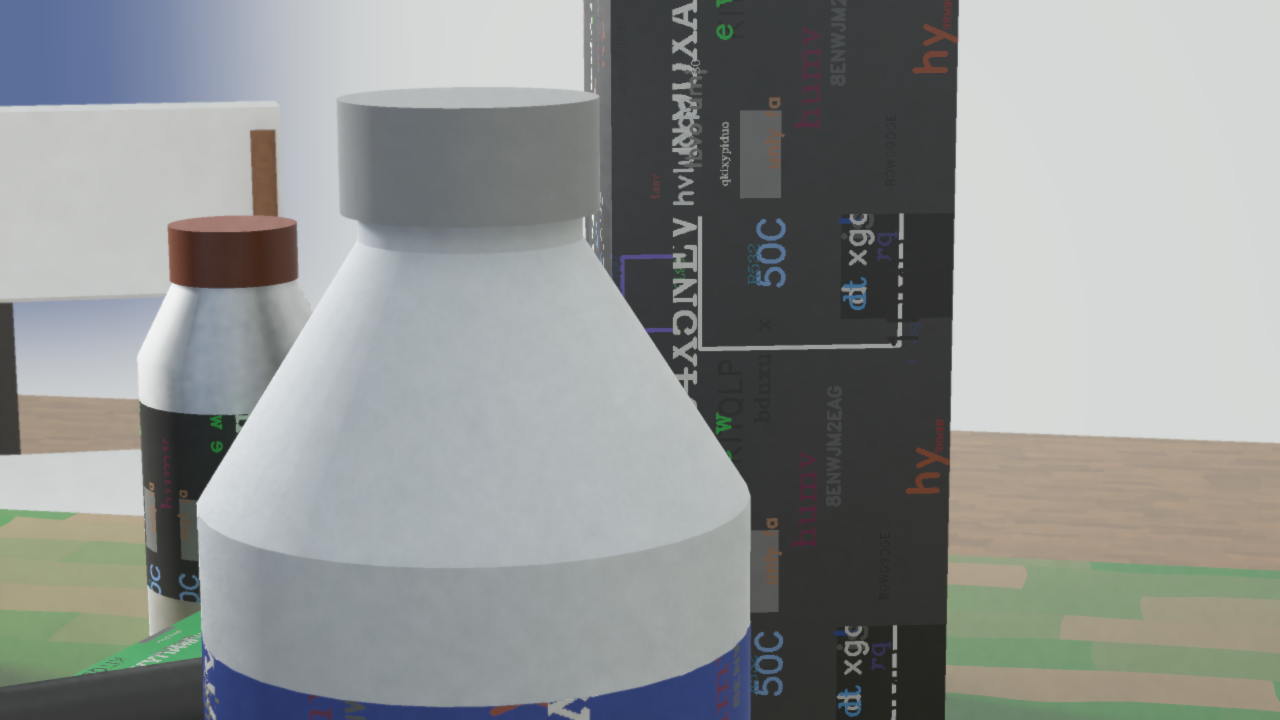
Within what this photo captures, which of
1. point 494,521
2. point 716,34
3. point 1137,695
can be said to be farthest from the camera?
point 1137,695

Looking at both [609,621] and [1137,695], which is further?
[1137,695]

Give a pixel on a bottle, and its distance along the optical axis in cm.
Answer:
(474, 457), 26.0 cm

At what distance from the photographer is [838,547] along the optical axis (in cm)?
44.3

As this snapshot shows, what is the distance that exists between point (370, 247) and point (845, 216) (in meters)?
0.171

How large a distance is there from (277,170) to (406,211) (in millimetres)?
2485

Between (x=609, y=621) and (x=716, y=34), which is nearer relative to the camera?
(x=609, y=621)

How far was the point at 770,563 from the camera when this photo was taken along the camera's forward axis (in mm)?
443

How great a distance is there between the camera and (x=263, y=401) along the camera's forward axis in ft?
0.916

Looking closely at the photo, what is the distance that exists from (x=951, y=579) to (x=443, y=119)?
395 mm

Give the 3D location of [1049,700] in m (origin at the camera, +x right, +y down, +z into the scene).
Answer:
(0.091, 0.076, 0.540)

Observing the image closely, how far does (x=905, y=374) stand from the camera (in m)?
0.438

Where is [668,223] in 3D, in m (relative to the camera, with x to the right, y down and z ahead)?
(0.005, -0.024, 0.430)

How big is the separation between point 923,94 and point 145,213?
92.45 inches

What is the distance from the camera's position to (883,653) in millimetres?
448

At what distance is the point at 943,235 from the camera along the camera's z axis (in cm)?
43.4

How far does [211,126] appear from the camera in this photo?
269.3 centimetres

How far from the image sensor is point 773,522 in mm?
441
